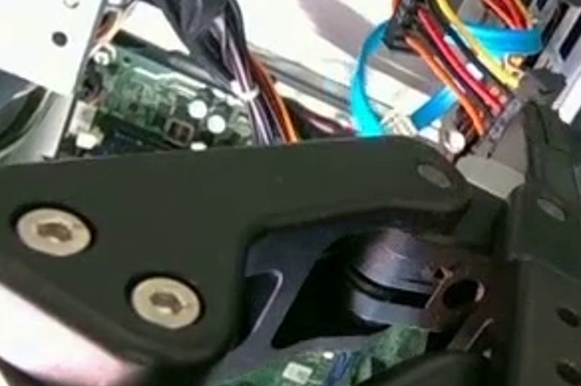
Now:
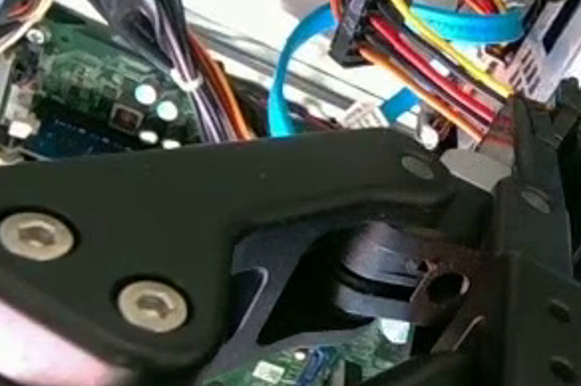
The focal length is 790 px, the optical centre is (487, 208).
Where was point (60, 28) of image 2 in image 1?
[124, 51]
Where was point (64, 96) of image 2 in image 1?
[124, 112]
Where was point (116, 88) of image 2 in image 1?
[170, 104]
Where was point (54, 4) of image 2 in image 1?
[120, 30]
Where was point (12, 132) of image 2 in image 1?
[79, 143]
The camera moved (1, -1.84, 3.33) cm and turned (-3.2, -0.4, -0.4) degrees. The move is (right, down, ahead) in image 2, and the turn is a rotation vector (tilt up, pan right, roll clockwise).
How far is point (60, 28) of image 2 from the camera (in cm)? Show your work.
Match in image 1: (124, 51)
Lens distortion: small
Without the rotation = (124, 51) rotated by (3.2, 0.4, 0.4) degrees = (127, 3)
Disparity in x = 127 - 60 = 67 px
Pixels from centre = 127 - 487 = -360 px
Depth = (focal length * move right - pixels from centre * move ahead) / disparity = (790 * 1 - (-360) * 3.33) / 67 = (790 - (-1198.8)) / 67 = 1988.8 / 67 = 29.7 cm
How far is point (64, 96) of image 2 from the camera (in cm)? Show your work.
Match in image 1: (124, 112)
Lens distortion: small
Without the rotation = (124, 112) rotated by (3.2, 0.4, 0.4) degrees = (128, 65)
Disparity in x = 128 - 64 = 64 px
Pixels from centre = 128 - 487 = -359 px
Depth = (focal length * move right - pixels from centre * move ahead) / disparity = (790 * 1 - (-359) * 3.33) / 64 = (790 - (-1195.47)) / 64 = 1985.47 / 64 = 31.0 cm
